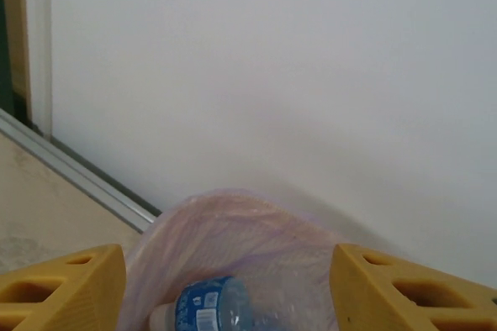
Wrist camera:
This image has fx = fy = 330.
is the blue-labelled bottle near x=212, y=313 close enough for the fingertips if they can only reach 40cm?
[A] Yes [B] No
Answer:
[A] Yes
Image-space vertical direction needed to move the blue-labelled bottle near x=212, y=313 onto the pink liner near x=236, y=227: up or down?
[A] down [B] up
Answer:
[B] up
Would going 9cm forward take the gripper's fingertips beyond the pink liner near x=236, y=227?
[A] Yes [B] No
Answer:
[B] No
